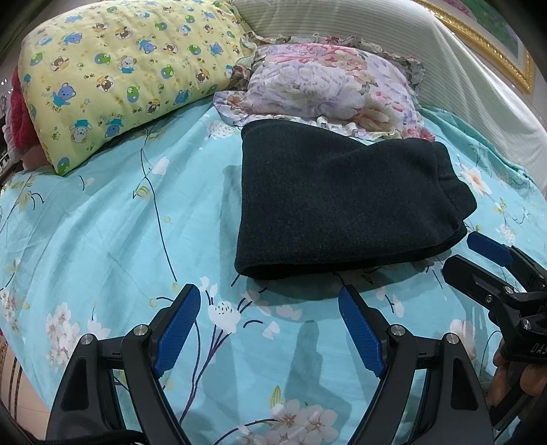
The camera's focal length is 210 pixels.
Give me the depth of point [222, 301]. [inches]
5.8
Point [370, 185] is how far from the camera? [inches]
5.9
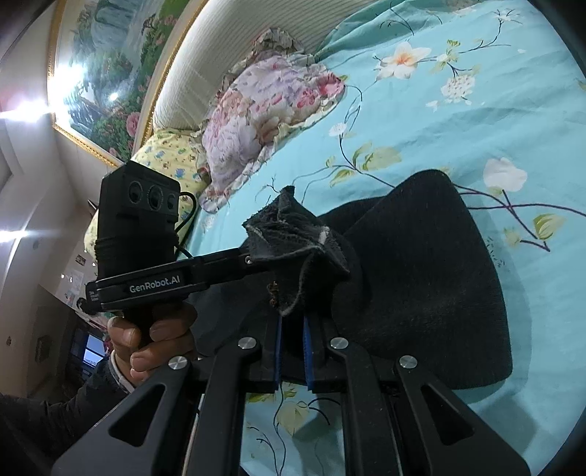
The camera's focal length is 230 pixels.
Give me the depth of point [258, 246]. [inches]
4.2
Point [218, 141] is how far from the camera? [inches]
20.1
